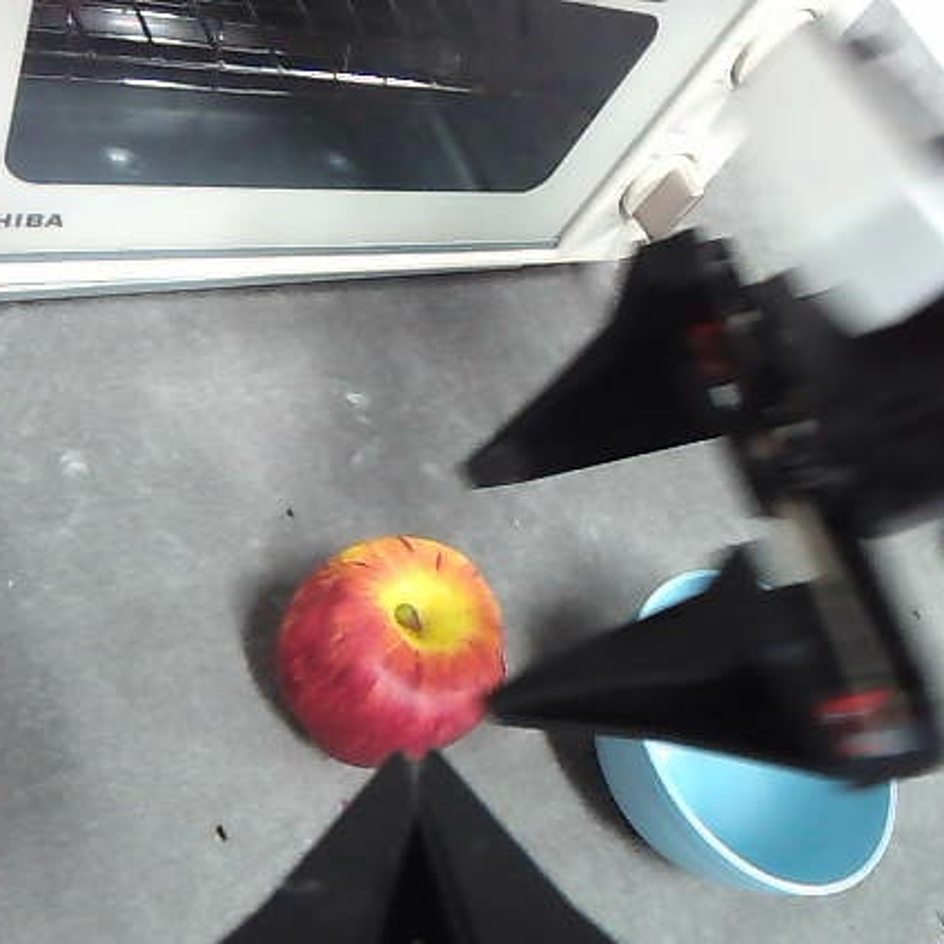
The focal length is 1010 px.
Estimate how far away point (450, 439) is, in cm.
44.7
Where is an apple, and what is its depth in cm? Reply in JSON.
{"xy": [392, 633], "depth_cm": 30.5}
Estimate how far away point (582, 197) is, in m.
0.456
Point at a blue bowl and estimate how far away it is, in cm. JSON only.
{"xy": [760, 824], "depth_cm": 39.2}
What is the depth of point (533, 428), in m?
0.304
